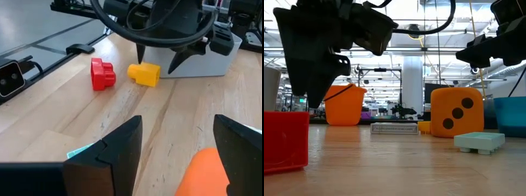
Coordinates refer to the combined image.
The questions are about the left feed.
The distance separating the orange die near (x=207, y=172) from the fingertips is 6 centimetres.
